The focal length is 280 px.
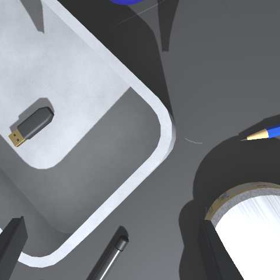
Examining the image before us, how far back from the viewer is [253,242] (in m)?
0.182

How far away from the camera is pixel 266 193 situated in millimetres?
182

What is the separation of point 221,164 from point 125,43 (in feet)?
0.412

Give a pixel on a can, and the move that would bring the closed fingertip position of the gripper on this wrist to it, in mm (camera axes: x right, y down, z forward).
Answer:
[268, 231], offset (95, 18, 52)

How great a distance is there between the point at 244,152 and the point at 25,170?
7.26 inches

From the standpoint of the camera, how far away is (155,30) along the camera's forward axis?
0.751 ft

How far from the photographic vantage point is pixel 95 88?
0.234 m

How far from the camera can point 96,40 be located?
0.599 ft

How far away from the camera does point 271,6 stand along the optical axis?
214mm

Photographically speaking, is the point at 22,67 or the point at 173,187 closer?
the point at 173,187

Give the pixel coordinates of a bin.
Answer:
[70,152]

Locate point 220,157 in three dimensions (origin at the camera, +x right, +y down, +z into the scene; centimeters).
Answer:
(6.3, 1.4, 22.0)

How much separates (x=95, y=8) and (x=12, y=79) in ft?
0.314

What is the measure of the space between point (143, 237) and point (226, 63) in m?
0.153

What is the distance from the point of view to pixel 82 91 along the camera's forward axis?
0.237m

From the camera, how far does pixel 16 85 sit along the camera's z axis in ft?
0.812

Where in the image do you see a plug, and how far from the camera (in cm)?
(31, 126), 23.4 cm

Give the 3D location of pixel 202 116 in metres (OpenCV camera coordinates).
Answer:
(0.049, -0.018, 0.222)
